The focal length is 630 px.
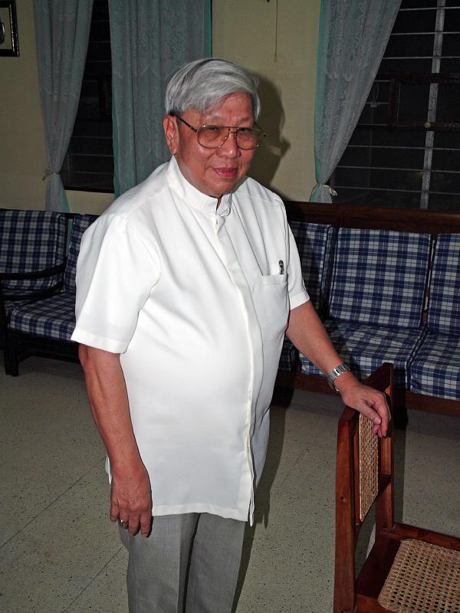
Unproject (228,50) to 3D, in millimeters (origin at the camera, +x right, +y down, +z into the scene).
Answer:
(-12, -1663, 4070)

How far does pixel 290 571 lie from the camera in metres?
2.16

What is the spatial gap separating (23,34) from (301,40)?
6.97 ft

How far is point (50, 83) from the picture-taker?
455cm

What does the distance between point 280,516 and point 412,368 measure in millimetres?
946

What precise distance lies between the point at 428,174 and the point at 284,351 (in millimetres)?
1817

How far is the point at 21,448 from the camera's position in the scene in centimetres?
296

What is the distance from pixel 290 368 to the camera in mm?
3197

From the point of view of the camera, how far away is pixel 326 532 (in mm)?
2363

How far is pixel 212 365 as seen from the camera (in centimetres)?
126

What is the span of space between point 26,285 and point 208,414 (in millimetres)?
3114

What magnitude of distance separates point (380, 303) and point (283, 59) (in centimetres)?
170

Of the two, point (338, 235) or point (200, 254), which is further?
point (338, 235)

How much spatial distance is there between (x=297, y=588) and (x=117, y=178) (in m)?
3.16

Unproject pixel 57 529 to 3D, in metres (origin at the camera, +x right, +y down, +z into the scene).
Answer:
(-0.65, 0.84, 2.37)

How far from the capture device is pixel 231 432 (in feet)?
4.40

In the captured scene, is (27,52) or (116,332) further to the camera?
(27,52)

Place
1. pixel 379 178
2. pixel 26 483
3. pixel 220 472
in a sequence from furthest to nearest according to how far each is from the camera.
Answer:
pixel 379 178
pixel 26 483
pixel 220 472

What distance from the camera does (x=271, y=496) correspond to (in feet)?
8.50

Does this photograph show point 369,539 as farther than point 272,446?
No

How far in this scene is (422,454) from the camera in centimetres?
291

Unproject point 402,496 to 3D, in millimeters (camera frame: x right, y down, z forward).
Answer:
(714, 783, 2584)

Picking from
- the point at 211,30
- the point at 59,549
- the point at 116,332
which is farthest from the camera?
the point at 211,30
